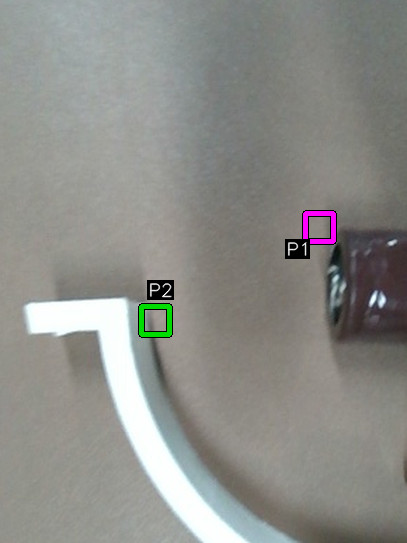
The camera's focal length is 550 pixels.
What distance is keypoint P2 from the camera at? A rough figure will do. 155 mm
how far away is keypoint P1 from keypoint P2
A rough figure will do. 54 mm
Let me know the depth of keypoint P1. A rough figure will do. 157 mm
